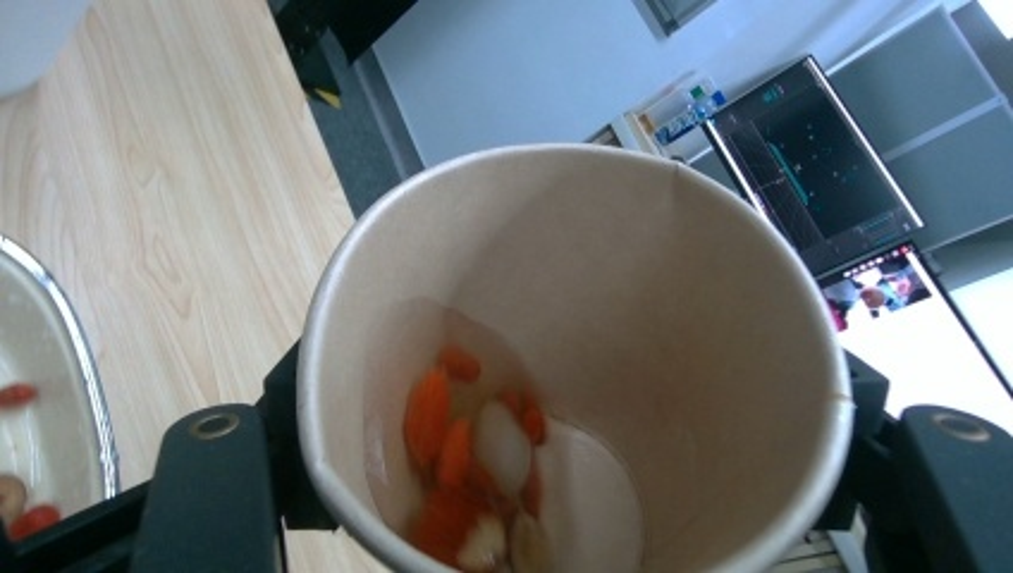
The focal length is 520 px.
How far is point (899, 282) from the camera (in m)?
1.395
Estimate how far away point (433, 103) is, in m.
1.703
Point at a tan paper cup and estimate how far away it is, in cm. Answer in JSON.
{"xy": [572, 256], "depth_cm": 11.3}
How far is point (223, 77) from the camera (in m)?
0.454
